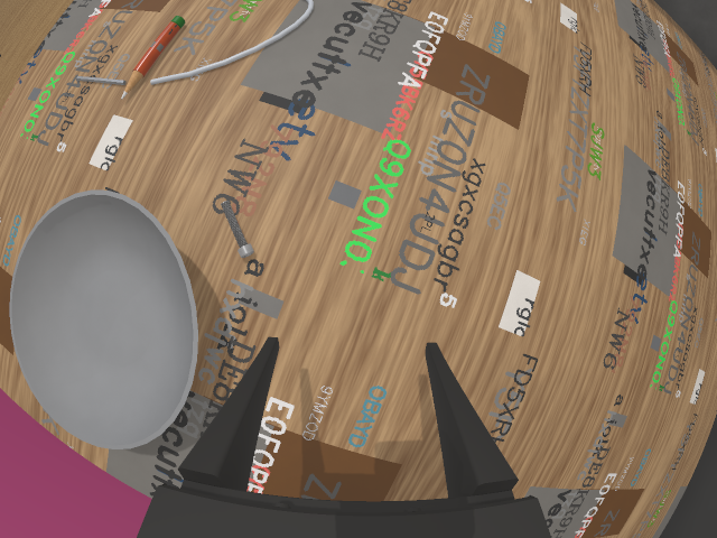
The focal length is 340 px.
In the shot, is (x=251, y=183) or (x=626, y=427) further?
(x=626, y=427)

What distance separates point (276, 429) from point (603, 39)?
1.705ft

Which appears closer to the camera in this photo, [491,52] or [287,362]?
[287,362]

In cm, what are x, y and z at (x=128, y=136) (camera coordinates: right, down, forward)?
(-17.6, -10.1, 20.3)

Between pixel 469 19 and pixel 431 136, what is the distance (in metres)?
0.142

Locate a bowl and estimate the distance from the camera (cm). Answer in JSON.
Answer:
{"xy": [104, 319], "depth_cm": 19.1}

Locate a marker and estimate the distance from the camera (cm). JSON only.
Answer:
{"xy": [154, 52], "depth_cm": 19.7}

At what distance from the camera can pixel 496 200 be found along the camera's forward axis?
23.0 cm

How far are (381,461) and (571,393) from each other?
0.543ft

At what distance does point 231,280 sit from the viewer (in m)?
0.207

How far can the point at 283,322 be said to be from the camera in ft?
0.686

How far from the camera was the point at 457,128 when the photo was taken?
230 mm

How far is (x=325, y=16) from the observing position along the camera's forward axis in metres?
0.224

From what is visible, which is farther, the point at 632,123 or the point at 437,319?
the point at 632,123

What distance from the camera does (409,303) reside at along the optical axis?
0.218 meters

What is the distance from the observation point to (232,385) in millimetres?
203

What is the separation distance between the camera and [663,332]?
24.7 cm

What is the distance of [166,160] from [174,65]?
0.286 ft

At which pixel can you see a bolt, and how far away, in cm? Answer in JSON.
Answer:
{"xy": [236, 231], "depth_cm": 20.2}

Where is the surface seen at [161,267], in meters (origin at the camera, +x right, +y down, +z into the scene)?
(-0.125, -0.001, 0.190)
